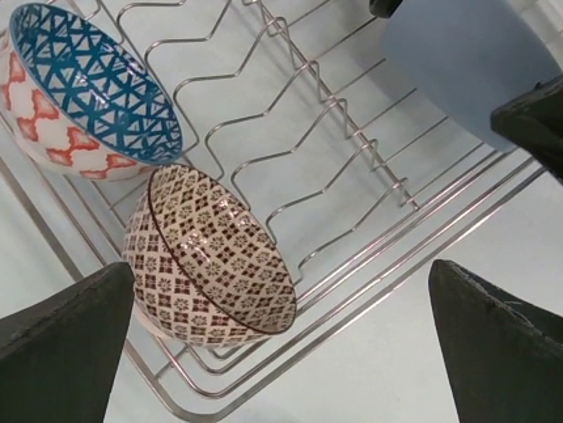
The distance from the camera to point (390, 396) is 15 inches.
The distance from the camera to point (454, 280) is 5 inches.
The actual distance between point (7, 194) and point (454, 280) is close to 14 inches.
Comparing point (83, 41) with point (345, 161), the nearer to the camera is point (83, 41).
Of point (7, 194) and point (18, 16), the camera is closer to point (18, 16).
